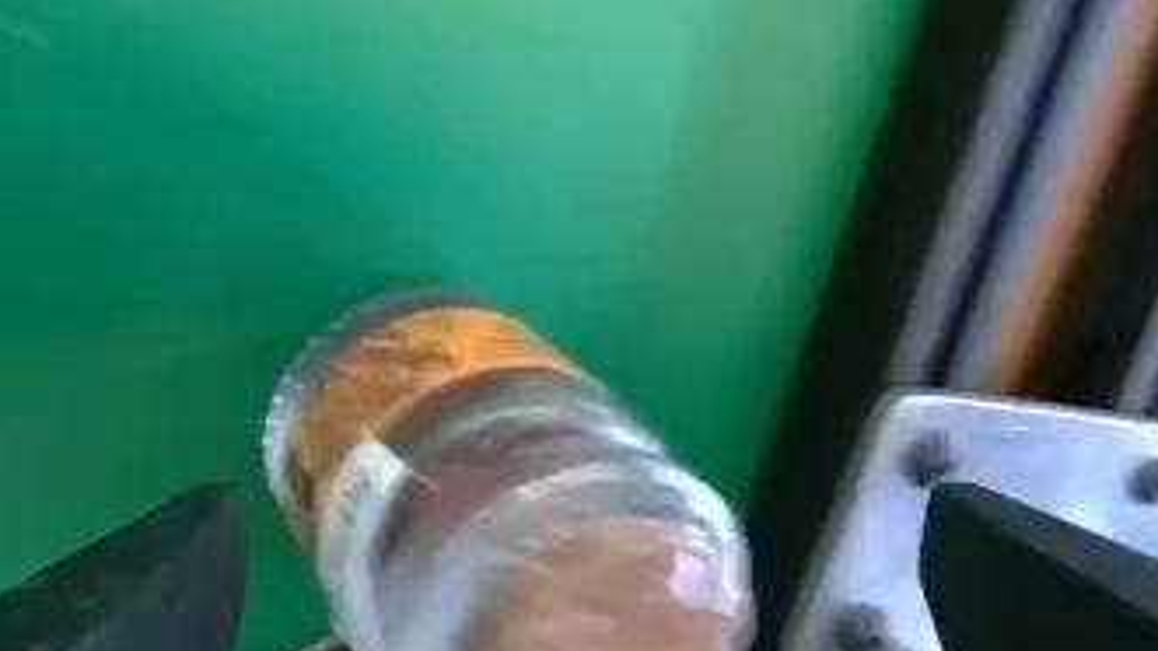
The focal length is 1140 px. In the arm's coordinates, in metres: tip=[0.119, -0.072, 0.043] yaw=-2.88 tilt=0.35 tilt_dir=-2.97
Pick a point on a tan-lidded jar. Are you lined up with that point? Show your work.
Tan-lidded jar: pixel (516, 558)
Where the gripper would land: (591, 522)
Gap right in the image: about -0.007 m
Gap up in the image: about -0.003 m
Image right, in the arm's axes = (cos(yaw), sin(yaw)) = (cos(-2.88), sin(-2.88)) = (-0.966, -0.259)
Image up, in the arm's axes = (-sin(yaw), cos(yaw)) = (0.259, -0.966)
Move = gap right * image right + gap up * image up = -0.007 * (-0.966, -0.259) + (-0.003) * (0.259, -0.966) = (0.006, 0.005) m
Target = tip + move = (0.119, -0.072) + (0.006, 0.005) = (0.125, -0.067) m
Distance to move = sqrt(0.006^2 + 0.005^2) = 0.008 m
Lined up (within 0.02 m)? 0.008 < 0.02, so yes
